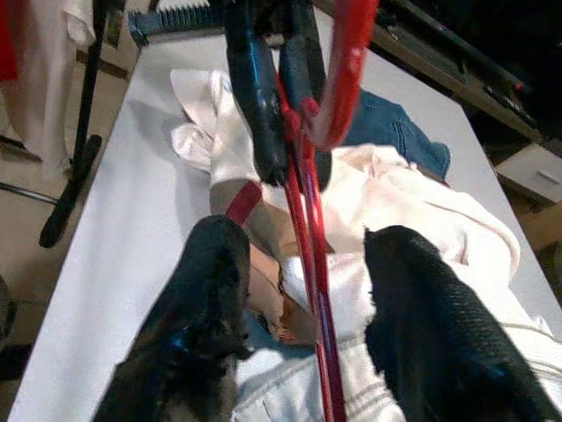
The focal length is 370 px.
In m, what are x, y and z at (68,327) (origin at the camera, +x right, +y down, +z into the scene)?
(-0.135, 0.074, 0.231)

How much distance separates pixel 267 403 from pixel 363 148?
0.274 meters

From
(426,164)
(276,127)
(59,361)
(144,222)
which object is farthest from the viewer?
(426,164)

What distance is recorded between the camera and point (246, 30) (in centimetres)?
13.3

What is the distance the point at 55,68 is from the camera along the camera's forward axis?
612 mm

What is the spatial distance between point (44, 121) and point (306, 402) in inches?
29.86

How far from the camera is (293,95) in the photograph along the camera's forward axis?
0.123m

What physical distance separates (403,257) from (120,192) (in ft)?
0.891

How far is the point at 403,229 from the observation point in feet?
0.305

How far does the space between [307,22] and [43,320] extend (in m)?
0.230

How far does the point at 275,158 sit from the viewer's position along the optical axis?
0.120 metres

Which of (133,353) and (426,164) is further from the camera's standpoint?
(426,164)

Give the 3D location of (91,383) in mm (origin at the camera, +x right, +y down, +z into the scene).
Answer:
(-114, 104, 222)

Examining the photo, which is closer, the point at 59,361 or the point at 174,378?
the point at 174,378

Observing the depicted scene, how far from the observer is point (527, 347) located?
29.0 cm

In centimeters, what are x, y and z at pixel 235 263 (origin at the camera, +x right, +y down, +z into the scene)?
(-1.1, 1.2, 8.5)

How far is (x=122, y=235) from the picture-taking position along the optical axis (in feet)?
0.923

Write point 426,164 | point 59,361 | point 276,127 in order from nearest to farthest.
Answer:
point 276,127 < point 59,361 < point 426,164

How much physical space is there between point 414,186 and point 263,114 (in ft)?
0.824

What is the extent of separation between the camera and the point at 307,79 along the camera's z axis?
0.124 m

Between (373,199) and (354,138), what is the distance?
10.8cm

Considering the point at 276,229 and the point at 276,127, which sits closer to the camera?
the point at 276,127

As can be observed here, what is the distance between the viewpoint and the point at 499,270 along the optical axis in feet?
1.069
